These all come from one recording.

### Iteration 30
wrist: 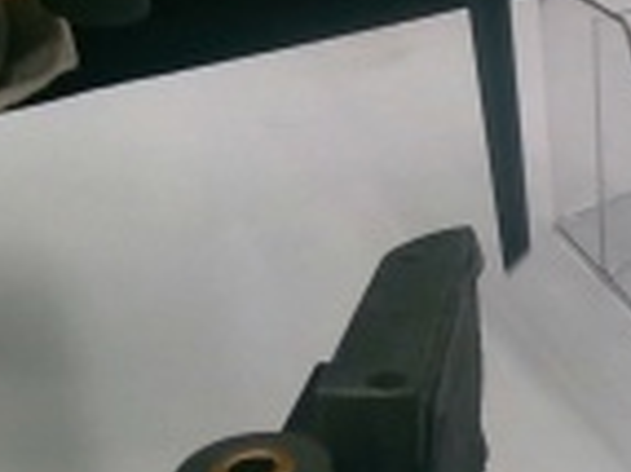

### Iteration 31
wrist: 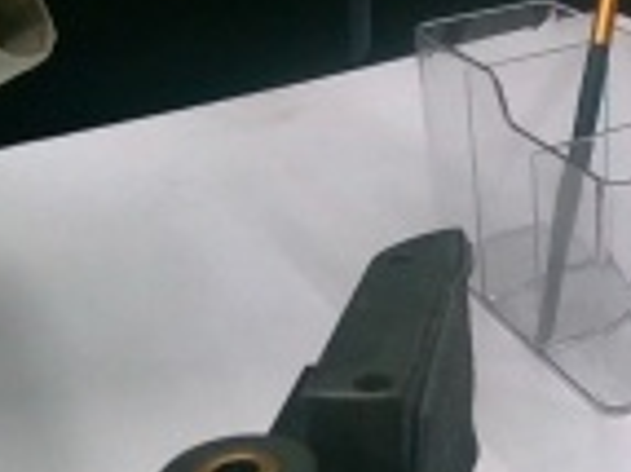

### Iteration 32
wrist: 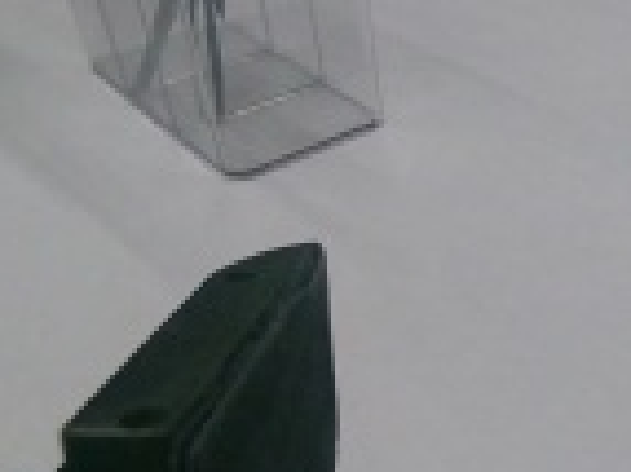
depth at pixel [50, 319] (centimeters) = 27.5
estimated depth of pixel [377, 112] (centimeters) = 33.5
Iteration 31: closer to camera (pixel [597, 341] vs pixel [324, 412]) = pixel [324, 412]
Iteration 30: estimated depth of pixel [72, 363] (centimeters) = 34.5
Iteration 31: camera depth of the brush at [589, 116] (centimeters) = 33.5
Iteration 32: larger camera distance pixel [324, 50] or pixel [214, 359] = pixel [324, 50]
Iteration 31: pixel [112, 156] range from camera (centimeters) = 53.8
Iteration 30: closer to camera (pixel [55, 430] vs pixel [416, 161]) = pixel [55, 430]
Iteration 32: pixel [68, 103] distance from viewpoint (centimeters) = 38.7
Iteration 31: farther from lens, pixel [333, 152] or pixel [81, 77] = pixel [81, 77]
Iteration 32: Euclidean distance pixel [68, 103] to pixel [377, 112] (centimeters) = 12.1
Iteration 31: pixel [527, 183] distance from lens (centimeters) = 30.4
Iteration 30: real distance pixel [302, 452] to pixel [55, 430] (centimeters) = 26.1
